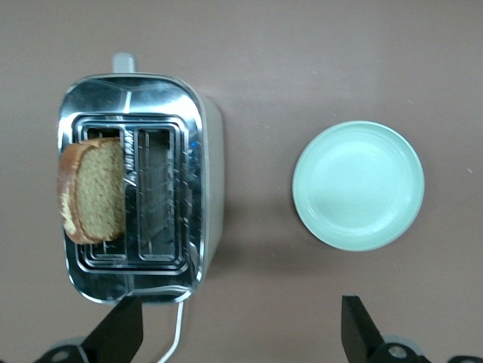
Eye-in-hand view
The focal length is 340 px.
To fit around the mint-green plate, the fingers should spread twenty centimetres.
When the toaster and the mint-green plate are compared by distance to the camera, the closer is the toaster.
